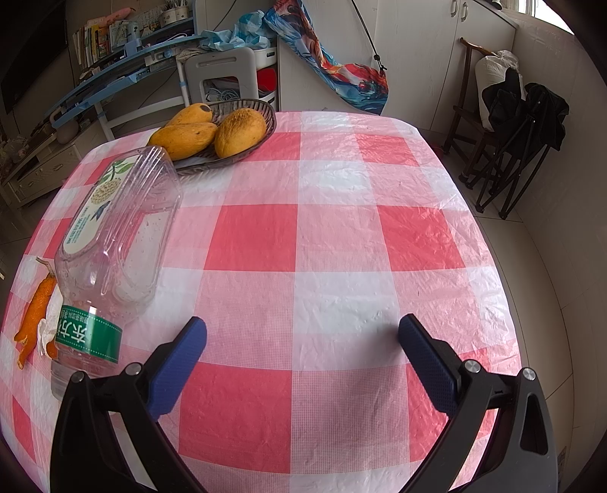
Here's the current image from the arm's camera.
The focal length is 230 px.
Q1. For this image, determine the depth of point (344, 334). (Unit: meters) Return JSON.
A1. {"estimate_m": 0.109}

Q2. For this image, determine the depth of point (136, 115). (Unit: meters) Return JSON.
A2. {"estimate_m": 0.828}

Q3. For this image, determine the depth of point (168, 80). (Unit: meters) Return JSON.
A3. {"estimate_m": 0.825}

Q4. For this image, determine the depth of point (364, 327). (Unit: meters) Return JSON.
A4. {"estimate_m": 0.111}

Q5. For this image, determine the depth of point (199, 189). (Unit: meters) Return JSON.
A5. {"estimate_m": 0.170}

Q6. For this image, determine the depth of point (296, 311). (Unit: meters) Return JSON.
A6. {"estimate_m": 0.117}

